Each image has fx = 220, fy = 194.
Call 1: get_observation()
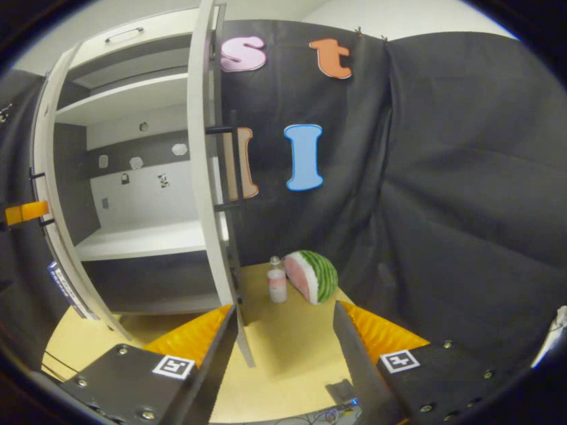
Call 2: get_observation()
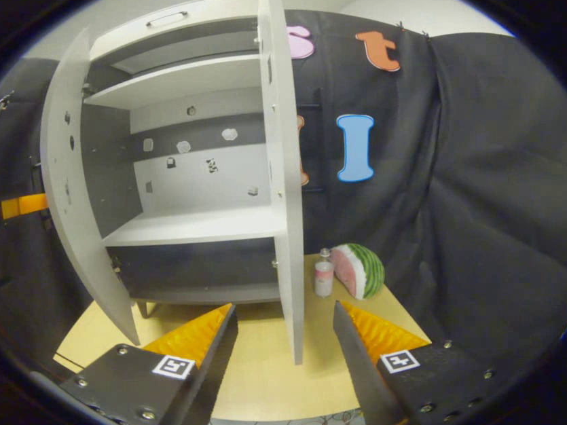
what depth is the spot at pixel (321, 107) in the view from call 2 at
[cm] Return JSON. {"value_cm": 38.6}
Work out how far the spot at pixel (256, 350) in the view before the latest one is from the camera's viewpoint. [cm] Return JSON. {"value_cm": 26.3}
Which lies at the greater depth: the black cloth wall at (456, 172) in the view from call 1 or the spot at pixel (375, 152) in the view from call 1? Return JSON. {"value": "spot at pixel (375, 152) in the view from call 1"}
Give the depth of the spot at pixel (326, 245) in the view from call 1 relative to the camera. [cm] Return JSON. {"value_cm": 57.1}
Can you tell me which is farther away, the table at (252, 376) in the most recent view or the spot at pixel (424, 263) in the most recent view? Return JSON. {"value": "spot at pixel (424, 263) in the most recent view"}
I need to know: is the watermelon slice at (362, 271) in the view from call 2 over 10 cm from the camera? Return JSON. {"value": true}
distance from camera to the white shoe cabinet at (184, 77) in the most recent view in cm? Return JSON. {"value_cm": 21.1}
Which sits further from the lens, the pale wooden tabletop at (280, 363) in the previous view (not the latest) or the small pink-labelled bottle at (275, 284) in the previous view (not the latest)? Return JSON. {"value": "small pink-labelled bottle"}
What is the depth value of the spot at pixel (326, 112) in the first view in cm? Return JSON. {"value_cm": 43.1}
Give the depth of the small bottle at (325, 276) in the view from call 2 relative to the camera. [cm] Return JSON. {"value_cm": 36.2}
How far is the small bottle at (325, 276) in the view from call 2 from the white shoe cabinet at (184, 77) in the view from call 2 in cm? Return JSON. {"value_cm": 42.0}
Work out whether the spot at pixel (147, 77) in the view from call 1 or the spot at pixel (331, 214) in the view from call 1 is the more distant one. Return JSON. {"value": "spot at pixel (331, 214) in the view from call 1"}
